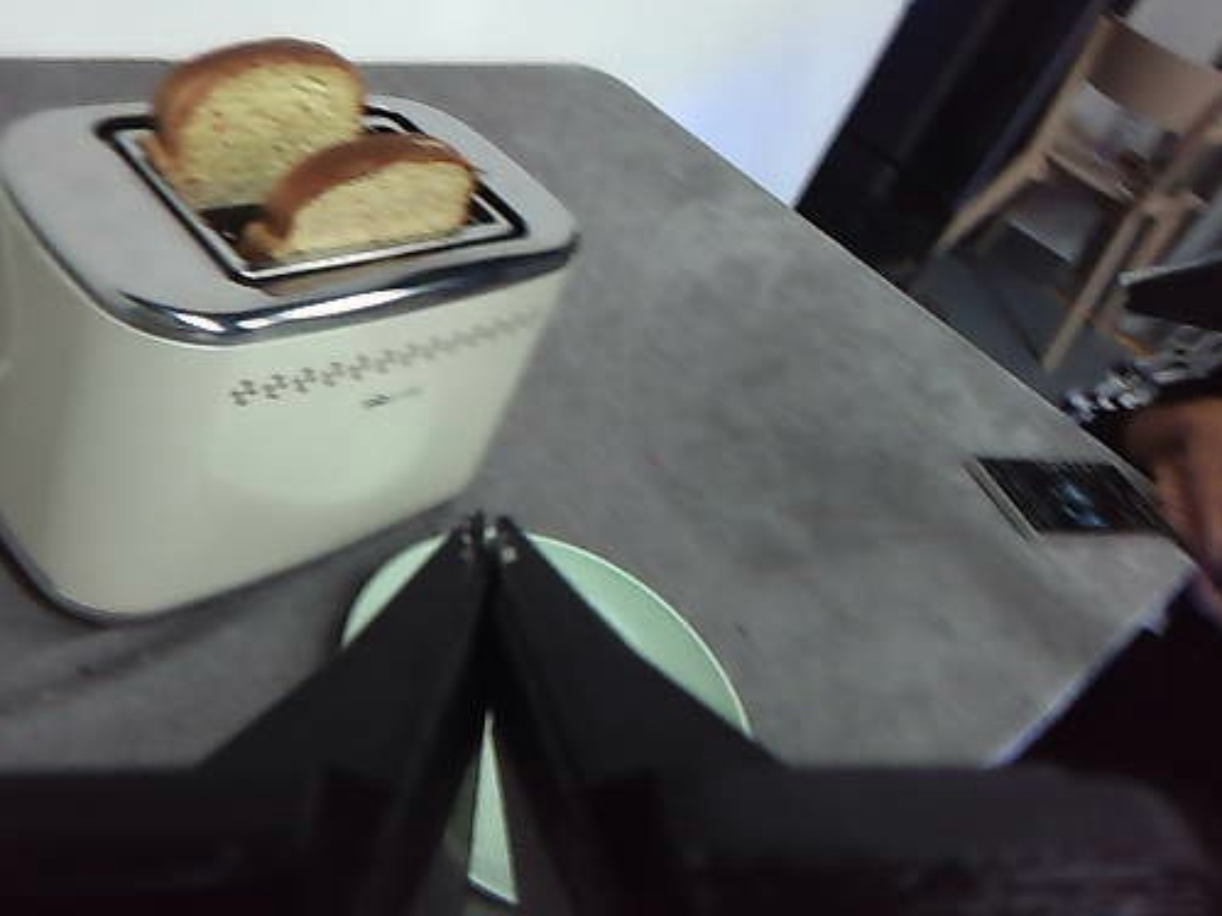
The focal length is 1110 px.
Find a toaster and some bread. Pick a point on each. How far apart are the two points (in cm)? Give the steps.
Toaster: at (192, 415), depth ~ 40.8 cm
Bread: at (248, 108), depth ~ 46.5 cm
Difference across the image ~ 12.4 cm
Depth difference = 46.5 - 40.8 = 5.7 cm
Distance = sqrt(difference across the image**2 + depth difference**2) = sqrt(12.4**2 + 5.7**2) = 13.6 cm
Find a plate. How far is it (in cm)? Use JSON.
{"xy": [645, 620], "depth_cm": 56.8}
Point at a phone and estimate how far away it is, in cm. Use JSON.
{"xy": [1046, 498], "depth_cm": 83.1}
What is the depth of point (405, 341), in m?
0.459
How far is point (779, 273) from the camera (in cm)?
100.2
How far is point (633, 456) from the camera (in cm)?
71.1
